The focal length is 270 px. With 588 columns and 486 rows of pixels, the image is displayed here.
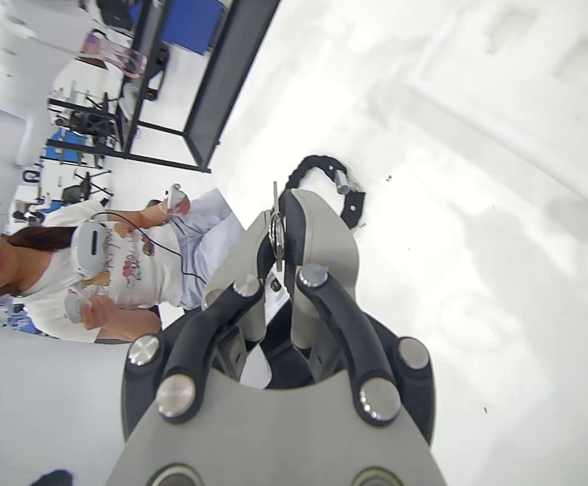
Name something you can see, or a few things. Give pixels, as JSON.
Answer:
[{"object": "key", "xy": [274, 194]}]

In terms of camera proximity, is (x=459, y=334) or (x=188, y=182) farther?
(x=188, y=182)

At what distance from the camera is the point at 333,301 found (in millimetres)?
81

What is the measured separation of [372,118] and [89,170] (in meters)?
4.650

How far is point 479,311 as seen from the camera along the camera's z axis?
1.073ft

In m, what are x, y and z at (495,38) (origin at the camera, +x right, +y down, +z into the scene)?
(0.225, -0.225, 0.264)

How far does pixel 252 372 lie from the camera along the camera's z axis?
57.3 cm

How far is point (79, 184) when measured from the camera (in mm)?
3552

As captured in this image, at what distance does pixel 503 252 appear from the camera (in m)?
0.307

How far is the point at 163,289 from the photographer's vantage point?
0.883m

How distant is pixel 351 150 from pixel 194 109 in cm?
121.2

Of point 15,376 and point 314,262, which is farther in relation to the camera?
point 15,376

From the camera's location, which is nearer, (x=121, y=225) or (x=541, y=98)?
(x=541, y=98)

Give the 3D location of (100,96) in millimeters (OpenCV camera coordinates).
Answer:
(-2855, -2119, 3568)

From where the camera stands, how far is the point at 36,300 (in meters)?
0.671

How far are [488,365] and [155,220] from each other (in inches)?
38.08

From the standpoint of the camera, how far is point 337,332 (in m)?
0.076

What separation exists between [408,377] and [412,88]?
1.190ft
